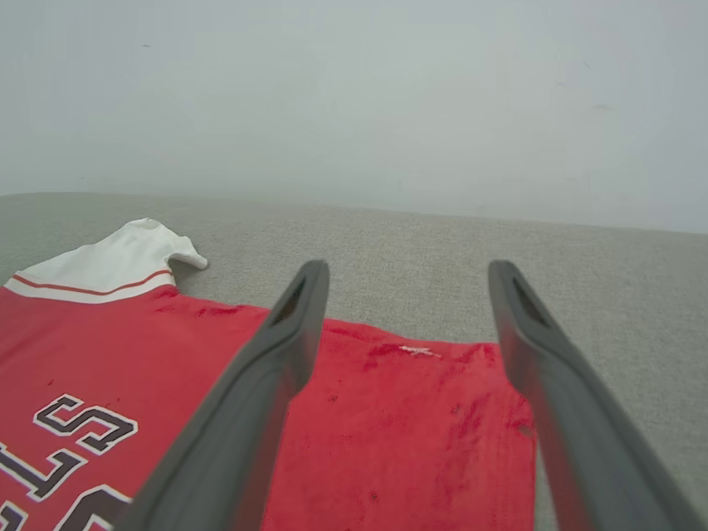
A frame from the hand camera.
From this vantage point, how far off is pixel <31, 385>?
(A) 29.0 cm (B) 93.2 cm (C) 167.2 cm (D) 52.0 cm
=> A
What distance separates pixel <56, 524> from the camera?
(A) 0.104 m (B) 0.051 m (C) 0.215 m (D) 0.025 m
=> C
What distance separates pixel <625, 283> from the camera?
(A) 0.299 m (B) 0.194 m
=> A
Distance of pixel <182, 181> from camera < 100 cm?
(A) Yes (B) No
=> A
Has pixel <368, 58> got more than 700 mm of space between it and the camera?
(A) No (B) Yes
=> A
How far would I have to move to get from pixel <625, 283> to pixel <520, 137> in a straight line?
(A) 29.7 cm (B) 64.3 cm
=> A
